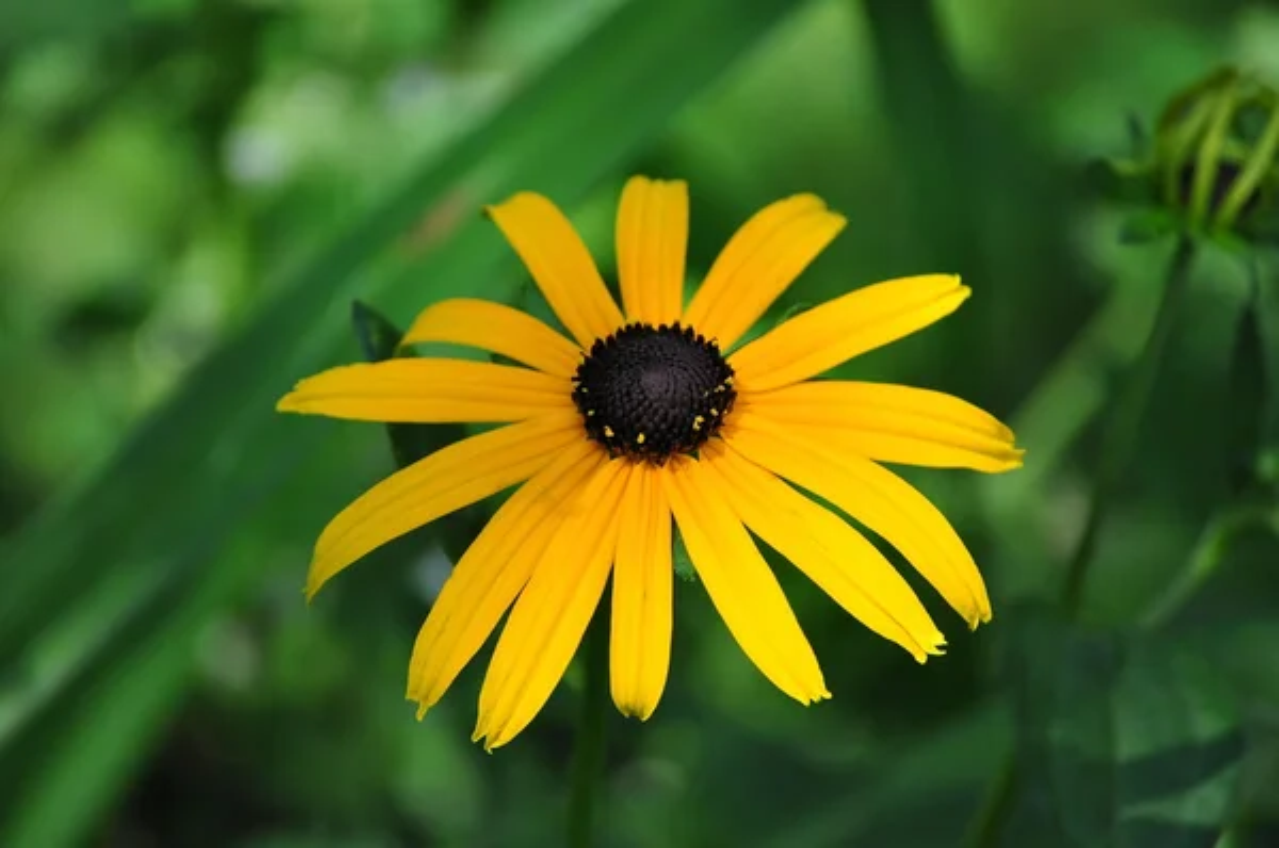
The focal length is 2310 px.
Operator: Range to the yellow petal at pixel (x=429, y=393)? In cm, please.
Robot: 22.8 centimetres
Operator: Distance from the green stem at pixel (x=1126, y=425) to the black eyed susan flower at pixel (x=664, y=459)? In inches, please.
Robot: 2.4 inches
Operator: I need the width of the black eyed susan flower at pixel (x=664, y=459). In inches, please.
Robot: 2.6 inches
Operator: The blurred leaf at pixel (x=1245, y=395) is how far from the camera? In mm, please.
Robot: 265 millimetres
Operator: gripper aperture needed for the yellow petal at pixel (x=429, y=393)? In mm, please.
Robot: 6 millimetres
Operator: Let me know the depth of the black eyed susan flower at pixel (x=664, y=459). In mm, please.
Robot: 231 millimetres
